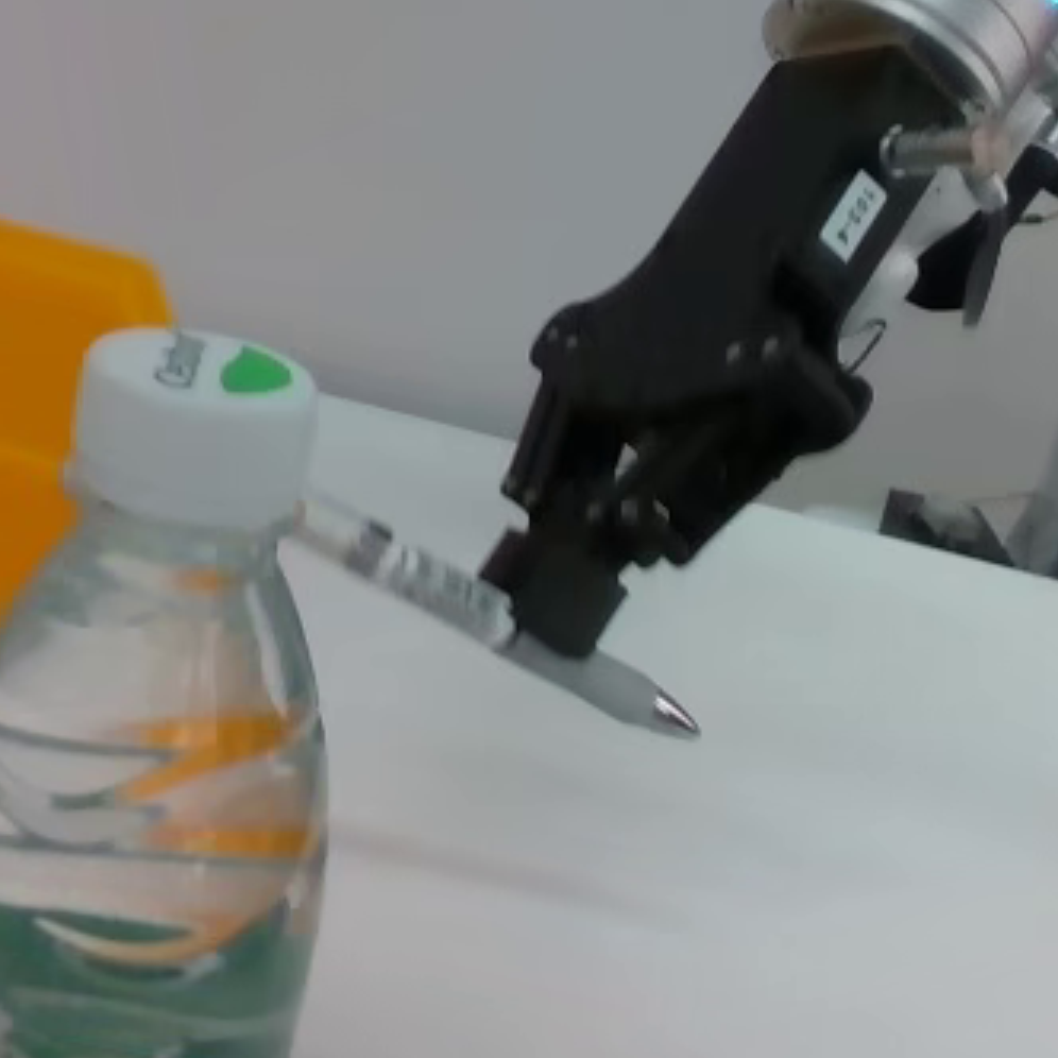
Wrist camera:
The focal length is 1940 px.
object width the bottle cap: 3.0 cm
